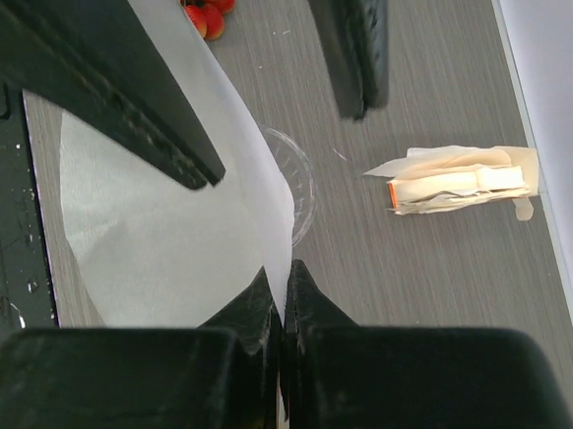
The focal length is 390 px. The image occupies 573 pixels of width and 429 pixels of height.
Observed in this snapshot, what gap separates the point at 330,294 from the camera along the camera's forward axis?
50.5 cm

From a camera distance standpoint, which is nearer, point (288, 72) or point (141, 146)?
point (141, 146)

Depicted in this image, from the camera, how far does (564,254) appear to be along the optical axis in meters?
0.607

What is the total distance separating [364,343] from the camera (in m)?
0.033

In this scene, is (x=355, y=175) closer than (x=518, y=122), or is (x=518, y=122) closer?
(x=355, y=175)

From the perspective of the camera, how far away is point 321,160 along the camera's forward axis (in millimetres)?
525

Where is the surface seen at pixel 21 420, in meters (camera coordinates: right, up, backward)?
(-0.021, -0.016, -0.030)

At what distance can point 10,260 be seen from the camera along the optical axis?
1.384ft

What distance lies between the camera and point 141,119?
0.073 metres

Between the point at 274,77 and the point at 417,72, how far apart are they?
225mm

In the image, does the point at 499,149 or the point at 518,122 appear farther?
the point at 518,122

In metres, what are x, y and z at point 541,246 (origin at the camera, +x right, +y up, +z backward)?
(0.402, -0.051, -0.597)

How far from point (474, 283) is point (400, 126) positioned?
0.255 meters

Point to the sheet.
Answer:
(161, 227)

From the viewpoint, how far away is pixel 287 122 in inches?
20.47

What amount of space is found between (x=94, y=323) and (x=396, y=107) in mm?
488

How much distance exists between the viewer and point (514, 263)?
0.581 metres

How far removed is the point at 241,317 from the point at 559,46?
0.699 m
